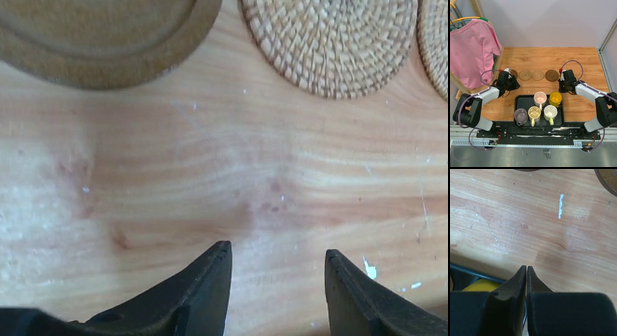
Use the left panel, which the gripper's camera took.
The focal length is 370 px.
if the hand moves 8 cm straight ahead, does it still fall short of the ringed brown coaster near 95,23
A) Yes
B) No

B) No

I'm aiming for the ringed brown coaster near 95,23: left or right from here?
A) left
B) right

A) left

